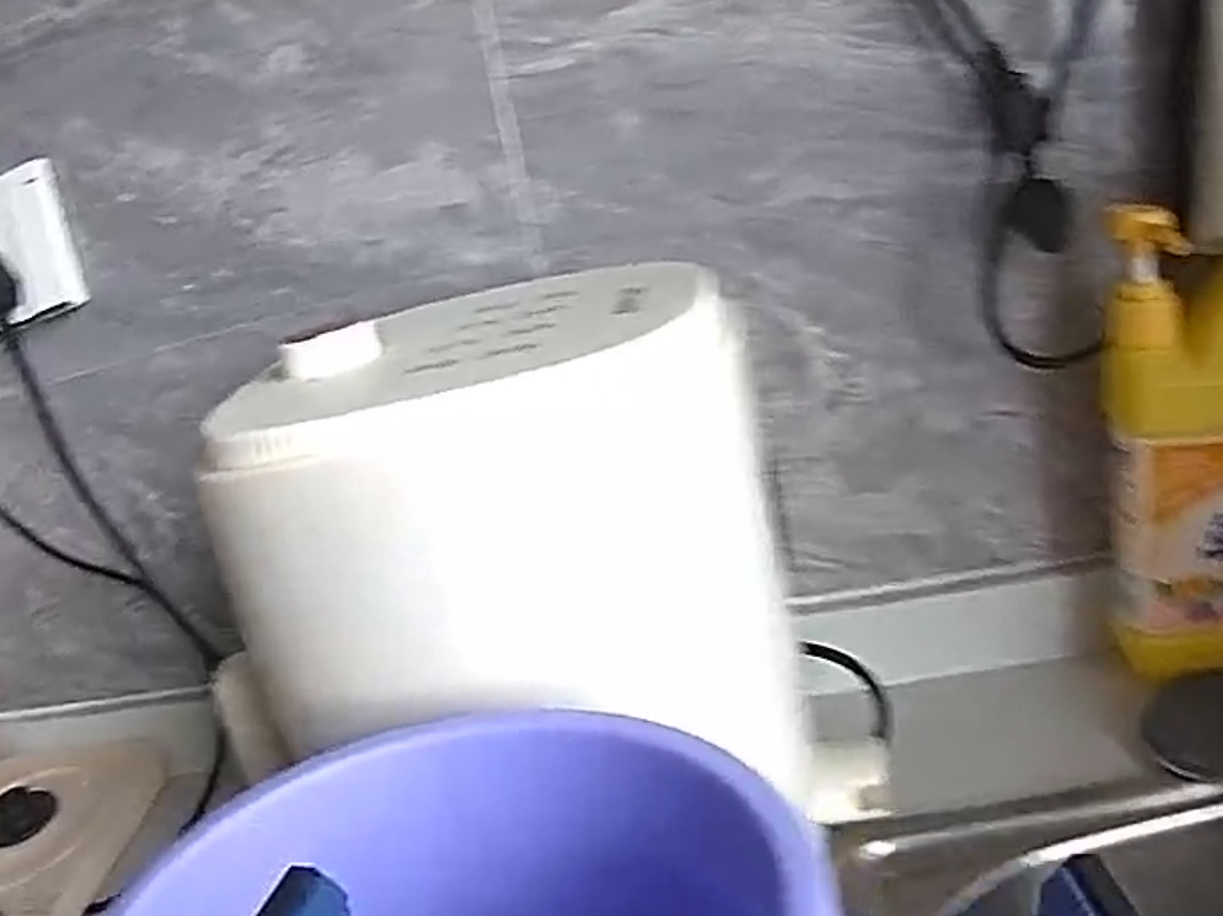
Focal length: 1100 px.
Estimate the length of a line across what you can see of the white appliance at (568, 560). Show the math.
Physical size ≈ 19.1 cm
Edges: (240, 619), (771, 525)
Apparent size = √((771 − 240)² + (619 − 525)²) = 539 px
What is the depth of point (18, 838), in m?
0.552
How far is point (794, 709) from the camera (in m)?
0.418
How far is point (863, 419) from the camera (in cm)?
55.3
